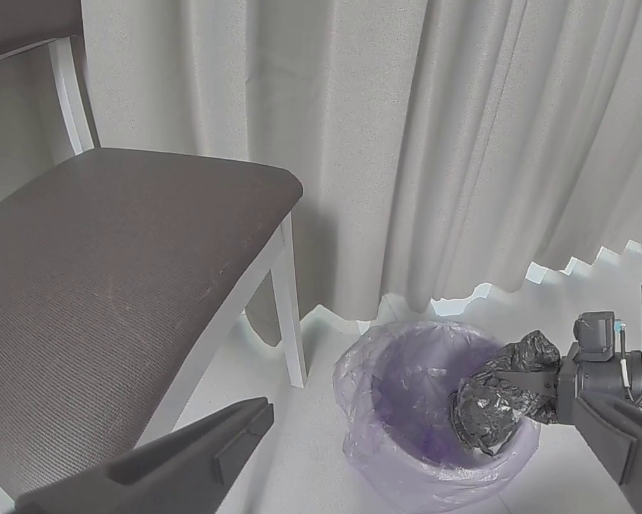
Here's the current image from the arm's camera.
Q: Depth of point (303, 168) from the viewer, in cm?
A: The camera is 54.9 centimetres from point (303, 168).
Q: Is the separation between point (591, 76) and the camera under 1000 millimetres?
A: Yes.
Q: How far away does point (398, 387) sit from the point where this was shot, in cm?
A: Close to 46.4 centimetres.
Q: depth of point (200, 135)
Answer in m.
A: About 0.524 metres.
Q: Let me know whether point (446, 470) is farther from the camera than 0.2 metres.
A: Yes.
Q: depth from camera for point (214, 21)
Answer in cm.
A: That's 37.5 centimetres.
